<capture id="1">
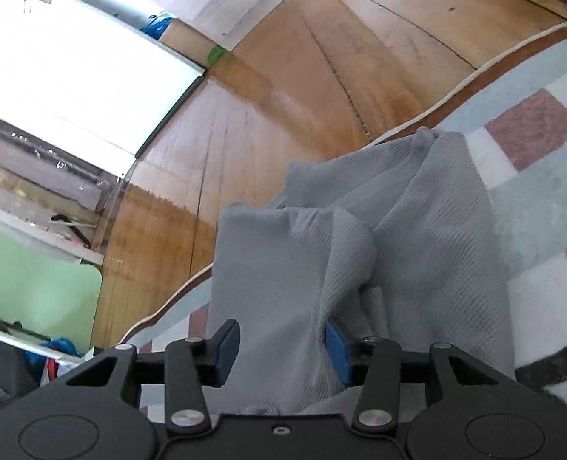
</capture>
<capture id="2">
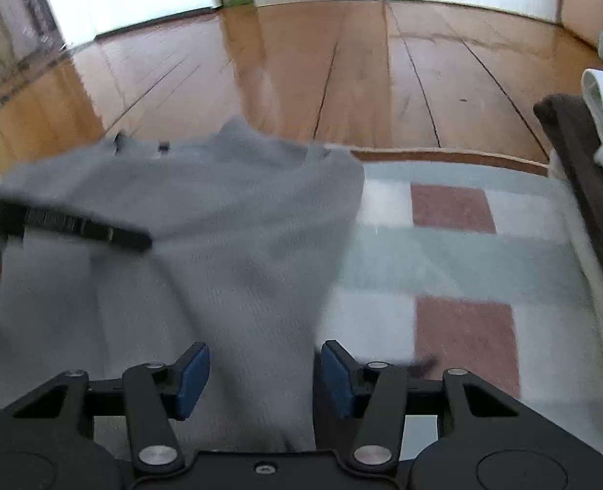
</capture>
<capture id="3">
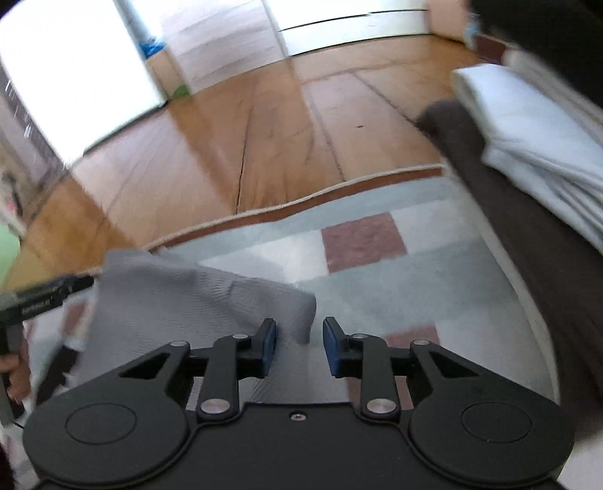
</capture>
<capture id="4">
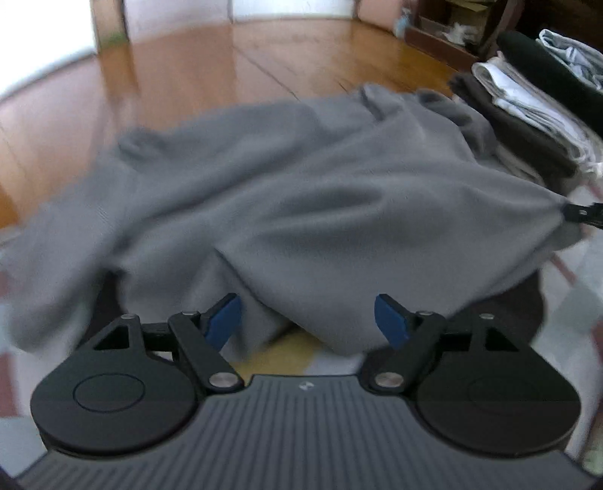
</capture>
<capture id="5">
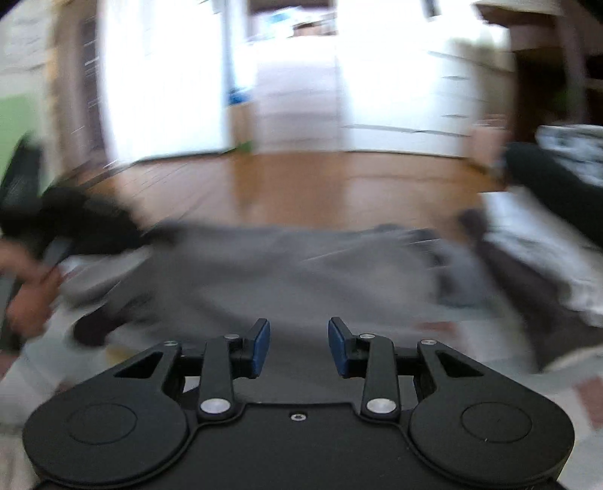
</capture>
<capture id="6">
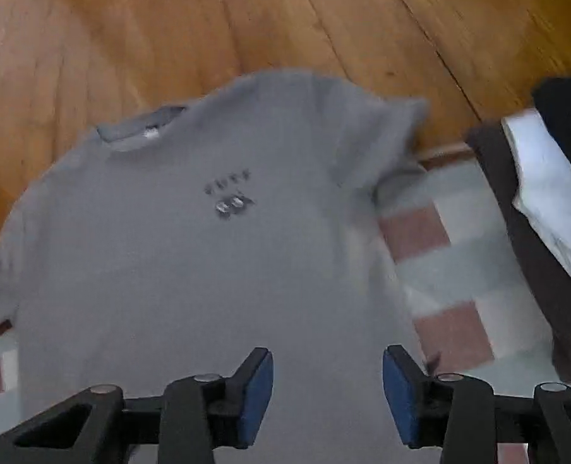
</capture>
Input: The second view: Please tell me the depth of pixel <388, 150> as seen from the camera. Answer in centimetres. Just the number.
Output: 34.1
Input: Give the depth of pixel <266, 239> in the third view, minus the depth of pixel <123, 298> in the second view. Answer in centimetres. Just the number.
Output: 3.7
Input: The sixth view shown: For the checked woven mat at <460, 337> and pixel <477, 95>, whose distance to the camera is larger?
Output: pixel <477, 95>
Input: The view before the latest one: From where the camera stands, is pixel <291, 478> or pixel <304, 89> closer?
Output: pixel <291, 478>
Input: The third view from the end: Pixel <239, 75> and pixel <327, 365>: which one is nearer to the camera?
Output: pixel <327, 365>
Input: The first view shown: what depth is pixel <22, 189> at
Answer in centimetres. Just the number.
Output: 187.5
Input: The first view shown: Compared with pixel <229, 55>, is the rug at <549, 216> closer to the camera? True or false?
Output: True.
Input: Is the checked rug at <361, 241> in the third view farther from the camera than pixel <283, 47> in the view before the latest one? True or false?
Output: False.
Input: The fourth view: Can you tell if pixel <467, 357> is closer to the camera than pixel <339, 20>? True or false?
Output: True.
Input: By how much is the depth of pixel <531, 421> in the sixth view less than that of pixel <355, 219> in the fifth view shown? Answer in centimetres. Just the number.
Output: 44.6
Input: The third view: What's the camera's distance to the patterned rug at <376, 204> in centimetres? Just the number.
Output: 25.8
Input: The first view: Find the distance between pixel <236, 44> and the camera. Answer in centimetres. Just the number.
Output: 107.4
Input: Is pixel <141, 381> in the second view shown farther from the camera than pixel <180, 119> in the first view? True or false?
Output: False.
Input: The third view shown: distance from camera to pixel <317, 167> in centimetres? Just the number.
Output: 33.3
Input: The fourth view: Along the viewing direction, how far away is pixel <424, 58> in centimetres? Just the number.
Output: 77.9
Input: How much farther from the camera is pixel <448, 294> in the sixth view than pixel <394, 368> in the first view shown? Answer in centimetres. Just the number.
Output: 37.4
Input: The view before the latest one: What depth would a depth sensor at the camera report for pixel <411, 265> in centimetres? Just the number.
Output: 32.7
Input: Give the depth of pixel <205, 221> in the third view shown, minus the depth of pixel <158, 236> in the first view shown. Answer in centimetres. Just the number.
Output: -36.2
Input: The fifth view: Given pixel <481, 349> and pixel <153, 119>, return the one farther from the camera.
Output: pixel <153, 119>
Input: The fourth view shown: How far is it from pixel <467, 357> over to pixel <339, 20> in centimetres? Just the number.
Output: 145.5
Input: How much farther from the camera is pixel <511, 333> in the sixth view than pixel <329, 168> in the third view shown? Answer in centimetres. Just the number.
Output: 9.4
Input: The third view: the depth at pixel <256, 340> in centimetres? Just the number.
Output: 10.4
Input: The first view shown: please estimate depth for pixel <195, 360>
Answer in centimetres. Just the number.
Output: 9.1
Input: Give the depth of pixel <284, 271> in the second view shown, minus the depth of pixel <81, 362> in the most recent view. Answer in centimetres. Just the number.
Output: -27.7
